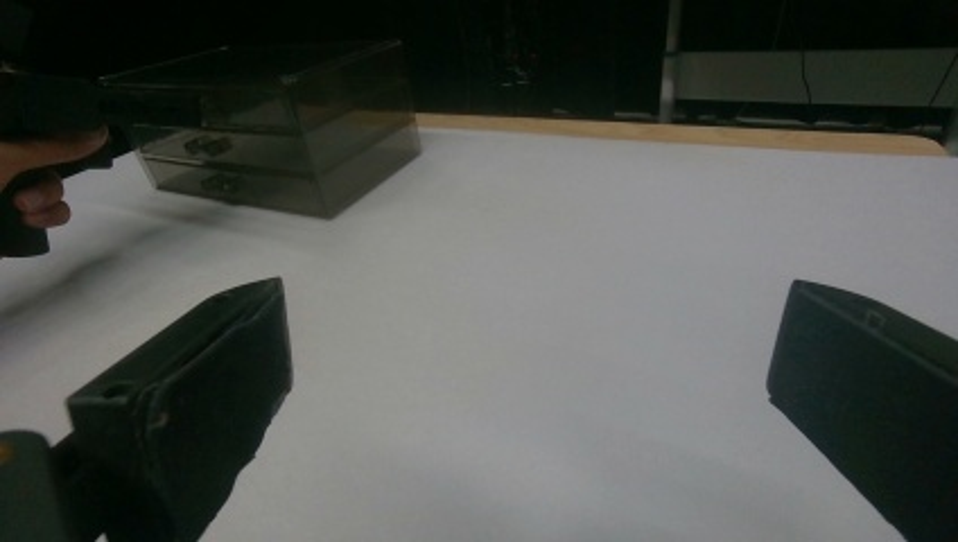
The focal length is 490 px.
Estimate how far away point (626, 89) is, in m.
1.692
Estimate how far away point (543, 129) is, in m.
0.517
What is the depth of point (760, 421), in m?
0.191
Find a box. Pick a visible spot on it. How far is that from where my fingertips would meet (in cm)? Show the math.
Where the fingertips would meet: pixel (517, 299), depth ≈ 11.2 cm
Box: pixel (276, 127), depth ≈ 34.5 cm
Ahead = object depth - fingertip depth = 34.5 - 11.2 = 23.3 cm
Right of the fingertips ≈ -15.1 cm
Down from the fingertips ≈ -10.7 cm
Straight-line distance = √(ahead² + right² + down²) = √(23.3² + (-15.1)² + (-10.7)²) = 29.8 cm
